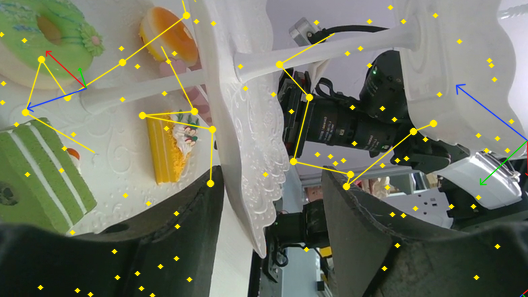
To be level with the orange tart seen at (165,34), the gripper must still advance seven inches.
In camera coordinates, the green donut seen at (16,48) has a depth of six inches.
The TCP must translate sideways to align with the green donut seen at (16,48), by six inches to the left.
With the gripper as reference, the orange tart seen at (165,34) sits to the left.
